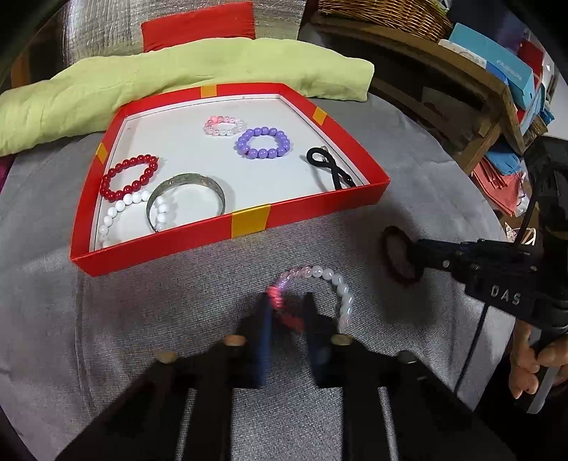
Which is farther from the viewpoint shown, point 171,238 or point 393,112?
point 393,112

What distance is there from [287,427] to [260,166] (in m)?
0.204

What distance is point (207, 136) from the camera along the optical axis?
0.694 feet

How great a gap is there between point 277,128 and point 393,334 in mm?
245

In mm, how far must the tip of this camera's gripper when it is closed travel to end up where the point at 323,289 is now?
29

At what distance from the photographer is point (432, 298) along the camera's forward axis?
0.148 meters

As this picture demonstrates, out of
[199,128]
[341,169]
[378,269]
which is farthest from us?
[199,128]

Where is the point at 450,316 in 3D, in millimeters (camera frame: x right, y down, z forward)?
(146, 64, 141)

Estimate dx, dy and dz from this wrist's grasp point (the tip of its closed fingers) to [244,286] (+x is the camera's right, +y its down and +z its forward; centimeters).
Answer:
(-2.5, -0.8, 0.3)

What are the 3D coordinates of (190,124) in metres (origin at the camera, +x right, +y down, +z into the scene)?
(-0.115, -0.148, 0.224)

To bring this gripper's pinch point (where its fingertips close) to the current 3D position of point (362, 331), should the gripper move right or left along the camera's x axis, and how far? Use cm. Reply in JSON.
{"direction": "right", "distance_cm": 5.2}

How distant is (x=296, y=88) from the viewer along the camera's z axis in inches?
12.25

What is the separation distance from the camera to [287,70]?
11.22 inches

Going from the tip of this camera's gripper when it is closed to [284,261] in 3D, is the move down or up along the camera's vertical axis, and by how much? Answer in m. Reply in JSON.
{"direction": "up", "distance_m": 0.022}

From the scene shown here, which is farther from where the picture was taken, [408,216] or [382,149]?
[382,149]

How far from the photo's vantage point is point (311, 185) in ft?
0.617

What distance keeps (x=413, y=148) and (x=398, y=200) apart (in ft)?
0.624

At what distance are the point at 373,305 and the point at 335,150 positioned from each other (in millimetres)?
176

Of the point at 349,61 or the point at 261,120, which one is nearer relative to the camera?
the point at 261,120

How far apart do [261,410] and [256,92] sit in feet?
1.274

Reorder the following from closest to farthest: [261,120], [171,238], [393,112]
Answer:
[171,238] → [261,120] → [393,112]

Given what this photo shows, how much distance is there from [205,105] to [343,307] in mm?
313

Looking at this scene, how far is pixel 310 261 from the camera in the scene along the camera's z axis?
150mm

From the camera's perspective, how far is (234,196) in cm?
16.8

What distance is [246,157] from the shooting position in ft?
0.645

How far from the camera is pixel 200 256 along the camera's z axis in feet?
0.460

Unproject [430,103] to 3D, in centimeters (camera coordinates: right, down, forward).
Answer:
(55.1, -52.6, 54.8)
